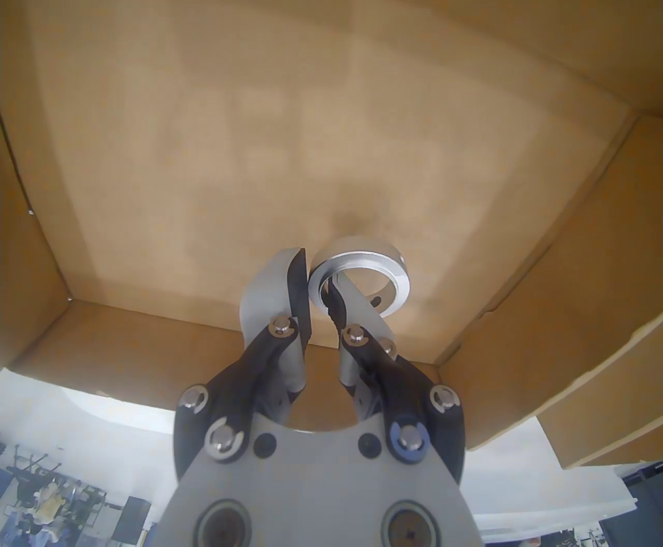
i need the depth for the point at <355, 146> About 4.6 in
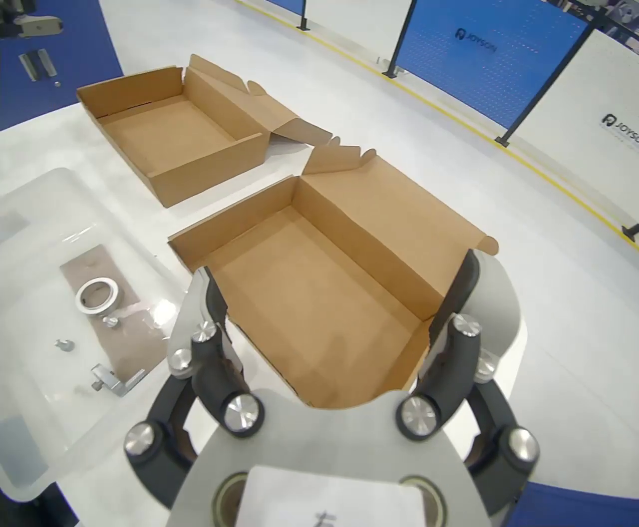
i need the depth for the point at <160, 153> About 17.5 in
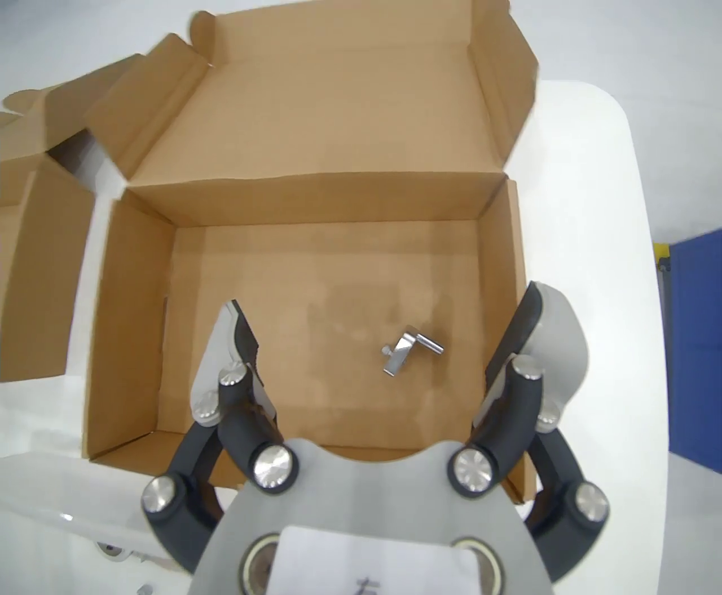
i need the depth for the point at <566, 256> About 9.5 in
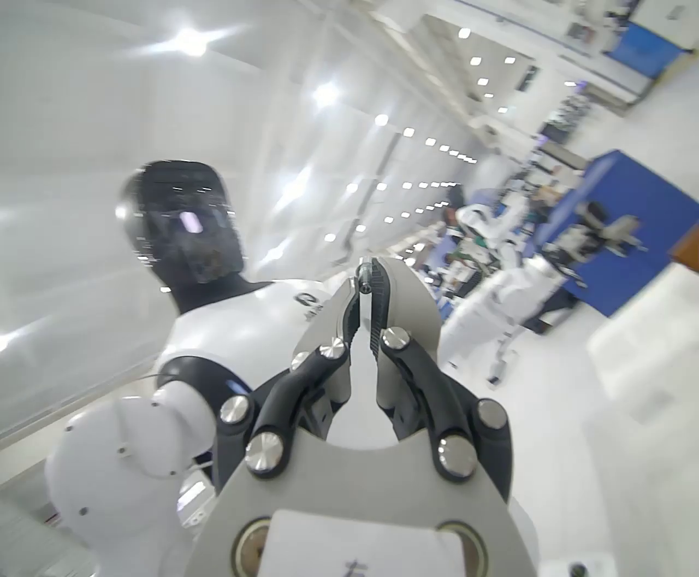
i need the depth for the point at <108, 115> About 98.8 in
